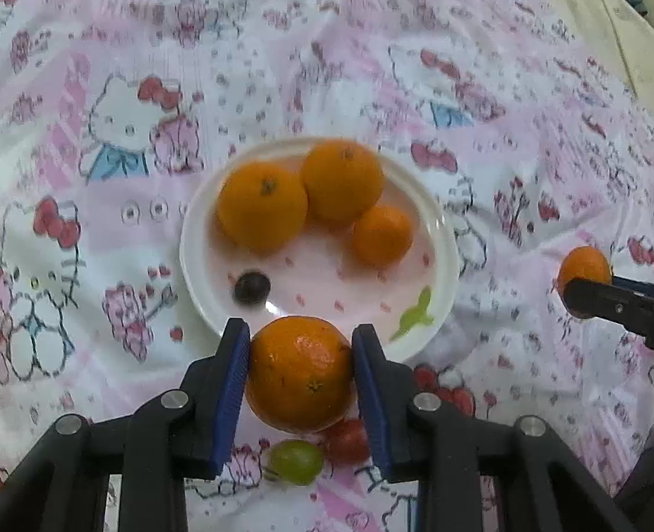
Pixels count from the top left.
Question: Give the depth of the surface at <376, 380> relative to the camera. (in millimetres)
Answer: The camera is 91 millimetres from the surface at <376, 380>.

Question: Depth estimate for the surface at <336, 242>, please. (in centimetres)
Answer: I'd say 27.7 centimetres.

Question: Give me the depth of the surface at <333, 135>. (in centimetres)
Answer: Roughly 31.4 centimetres.

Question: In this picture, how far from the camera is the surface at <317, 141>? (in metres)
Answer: It's about 0.292 metres away.

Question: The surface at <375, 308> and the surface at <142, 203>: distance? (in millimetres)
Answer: I get 189 millimetres.

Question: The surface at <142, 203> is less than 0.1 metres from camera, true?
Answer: no

